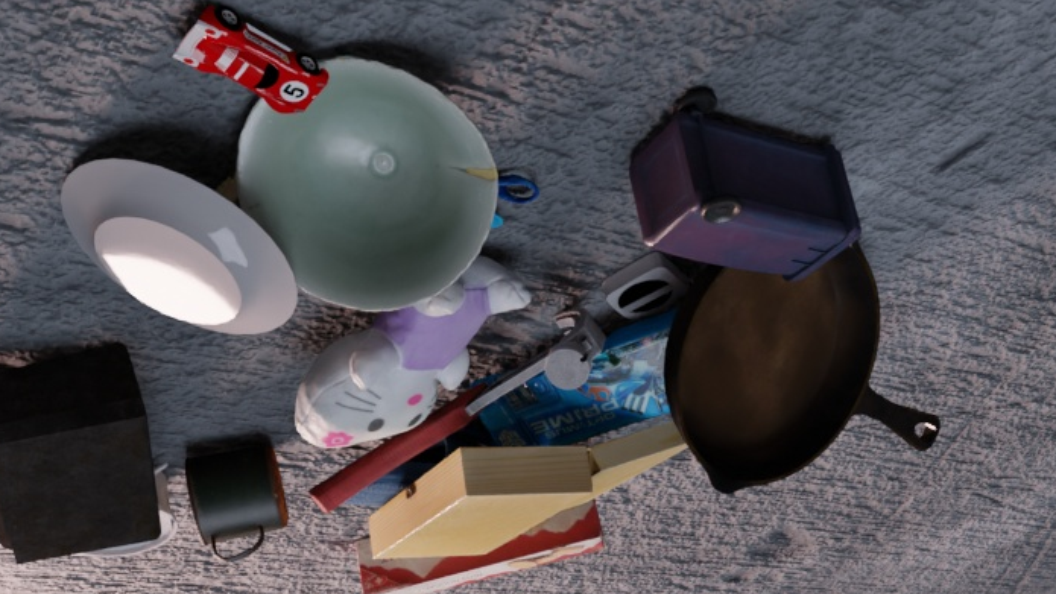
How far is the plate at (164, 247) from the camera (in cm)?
95.6
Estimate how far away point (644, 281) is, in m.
1.184
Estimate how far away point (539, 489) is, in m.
1.285
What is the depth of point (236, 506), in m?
1.260
